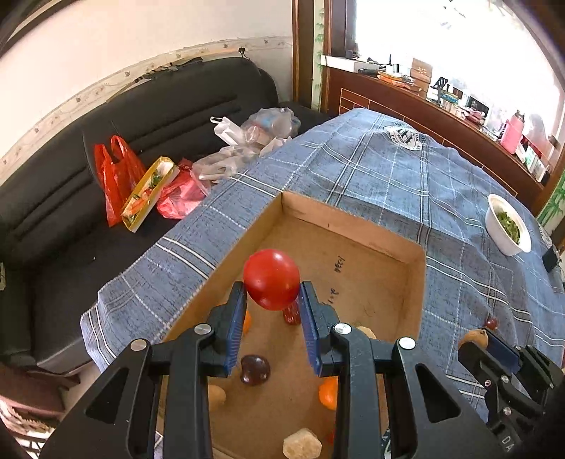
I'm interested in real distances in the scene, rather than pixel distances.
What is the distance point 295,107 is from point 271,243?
112.0 centimetres

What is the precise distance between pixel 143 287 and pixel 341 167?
367mm

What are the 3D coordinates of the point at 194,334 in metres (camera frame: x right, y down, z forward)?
(-0.030, 0.040, 0.074)

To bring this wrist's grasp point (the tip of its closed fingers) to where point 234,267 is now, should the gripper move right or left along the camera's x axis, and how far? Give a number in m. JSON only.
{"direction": "left", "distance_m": 0.040}

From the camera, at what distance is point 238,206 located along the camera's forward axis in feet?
0.995

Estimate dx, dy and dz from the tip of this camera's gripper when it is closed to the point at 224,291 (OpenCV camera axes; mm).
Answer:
(-51, 30, 94)

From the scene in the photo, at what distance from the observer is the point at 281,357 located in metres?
0.184

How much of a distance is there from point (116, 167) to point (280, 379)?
2.945 ft

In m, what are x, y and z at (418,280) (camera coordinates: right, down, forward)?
(0.172, 0.057, 0.207)

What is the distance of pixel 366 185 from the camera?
1.137ft

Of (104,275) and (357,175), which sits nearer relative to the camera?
(357,175)

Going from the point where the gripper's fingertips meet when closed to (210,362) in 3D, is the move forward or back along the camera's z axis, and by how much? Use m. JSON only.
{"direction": "back", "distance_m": 0.065}

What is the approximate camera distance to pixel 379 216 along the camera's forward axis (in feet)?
0.983

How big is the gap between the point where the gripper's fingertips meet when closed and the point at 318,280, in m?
0.120

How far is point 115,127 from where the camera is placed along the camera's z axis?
0.697m

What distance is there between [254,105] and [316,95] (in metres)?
0.484

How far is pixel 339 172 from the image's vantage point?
1.187 ft

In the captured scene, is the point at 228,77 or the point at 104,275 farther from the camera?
the point at 228,77

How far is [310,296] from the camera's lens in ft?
0.332

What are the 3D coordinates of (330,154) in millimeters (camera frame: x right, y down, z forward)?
(112, -146, 387)

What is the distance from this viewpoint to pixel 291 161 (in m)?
0.367

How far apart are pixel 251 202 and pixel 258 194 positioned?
0.059 ft

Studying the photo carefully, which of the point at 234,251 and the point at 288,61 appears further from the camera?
the point at 288,61

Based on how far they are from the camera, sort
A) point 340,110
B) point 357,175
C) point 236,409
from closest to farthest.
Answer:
point 236,409 → point 357,175 → point 340,110

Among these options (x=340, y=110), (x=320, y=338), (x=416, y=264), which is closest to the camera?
(x=320, y=338)

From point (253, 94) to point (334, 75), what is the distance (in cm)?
44.8

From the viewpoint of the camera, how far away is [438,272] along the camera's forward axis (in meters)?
0.236
